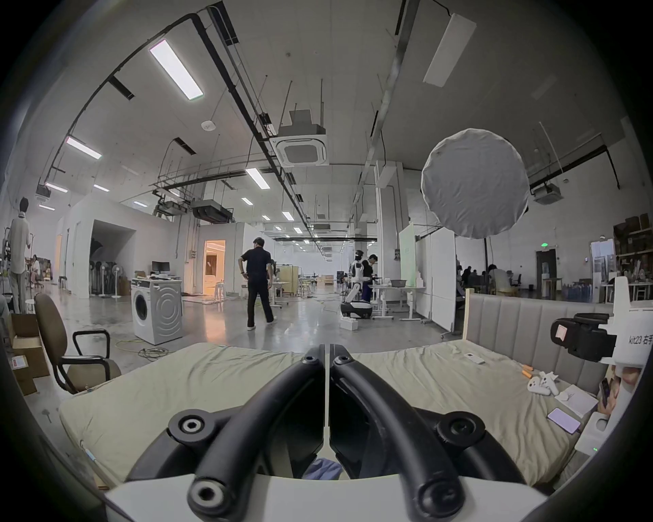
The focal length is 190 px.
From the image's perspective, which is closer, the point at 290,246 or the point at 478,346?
the point at 478,346

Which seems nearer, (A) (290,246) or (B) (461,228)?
(B) (461,228)

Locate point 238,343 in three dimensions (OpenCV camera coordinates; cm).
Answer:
(-126.5, 116.7, 243.8)

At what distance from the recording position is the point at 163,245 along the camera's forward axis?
5663 mm

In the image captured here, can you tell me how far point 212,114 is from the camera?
366.8 cm

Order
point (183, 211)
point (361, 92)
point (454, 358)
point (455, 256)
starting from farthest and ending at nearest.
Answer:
point (183, 211)
point (361, 92)
point (455, 256)
point (454, 358)

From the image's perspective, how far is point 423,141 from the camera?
474.4cm

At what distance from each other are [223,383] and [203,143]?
7.01 meters

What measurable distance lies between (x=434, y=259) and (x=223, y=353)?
3599 mm

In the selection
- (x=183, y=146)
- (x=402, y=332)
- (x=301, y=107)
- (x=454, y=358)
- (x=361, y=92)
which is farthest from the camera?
(x=183, y=146)

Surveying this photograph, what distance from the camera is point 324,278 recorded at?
7.58 meters

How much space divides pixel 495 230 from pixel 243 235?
7490mm

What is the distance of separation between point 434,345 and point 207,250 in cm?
810.7

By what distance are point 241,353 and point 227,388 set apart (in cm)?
42.4

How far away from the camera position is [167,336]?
186.1 cm

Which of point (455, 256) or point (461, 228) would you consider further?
point (455, 256)

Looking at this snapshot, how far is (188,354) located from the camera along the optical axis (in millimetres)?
877

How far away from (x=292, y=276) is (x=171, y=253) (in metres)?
5.07

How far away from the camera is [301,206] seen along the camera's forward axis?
863.2cm

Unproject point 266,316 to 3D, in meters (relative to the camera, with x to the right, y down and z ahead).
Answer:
(-1.191, 1.089, 3.631)

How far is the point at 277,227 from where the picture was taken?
801.3 centimetres

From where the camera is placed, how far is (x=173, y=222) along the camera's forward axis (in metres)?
6.20

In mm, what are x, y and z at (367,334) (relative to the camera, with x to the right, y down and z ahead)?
(676, 1196, 3006)
